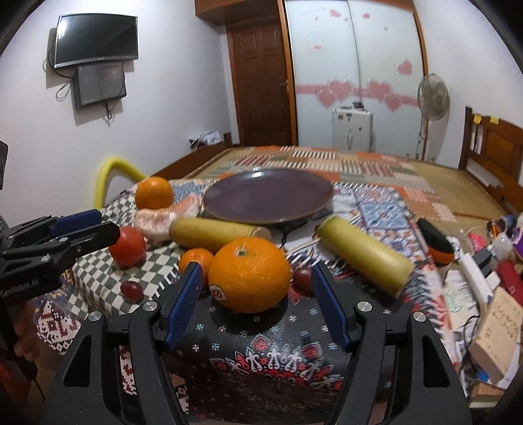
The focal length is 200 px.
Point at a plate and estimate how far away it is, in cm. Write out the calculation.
Location: (273, 195)
Opposite edges: (203, 201), (332, 191)
Span in the image = √((332 - 203)² + (201 - 191)²) = 129 px
Real span ≈ 18.6 cm
Depth = focal length × real span / span in the image = 200 × 18.6 / 129 = 28.8 cm
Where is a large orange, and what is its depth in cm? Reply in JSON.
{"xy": [249, 273], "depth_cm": 12.9}
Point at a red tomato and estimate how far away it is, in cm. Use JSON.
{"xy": [127, 251], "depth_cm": 19.2}
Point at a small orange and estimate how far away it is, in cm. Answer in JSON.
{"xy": [155, 194], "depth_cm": 28.0}
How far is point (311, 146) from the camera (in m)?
2.051
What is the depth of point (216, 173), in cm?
103.8
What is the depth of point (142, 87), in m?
1.194
